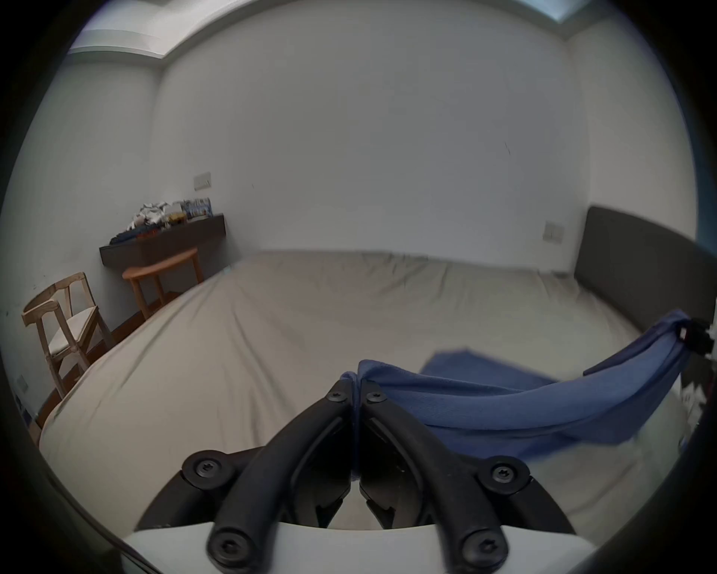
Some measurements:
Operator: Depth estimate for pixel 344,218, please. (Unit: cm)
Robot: roughly 104.9 centimetres
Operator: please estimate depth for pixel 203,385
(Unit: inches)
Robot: roughly 12.3 inches
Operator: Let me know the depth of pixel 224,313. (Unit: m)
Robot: roughly 0.550 metres
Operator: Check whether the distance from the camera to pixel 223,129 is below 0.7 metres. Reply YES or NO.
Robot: NO
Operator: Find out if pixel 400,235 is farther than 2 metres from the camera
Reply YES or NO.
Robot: NO
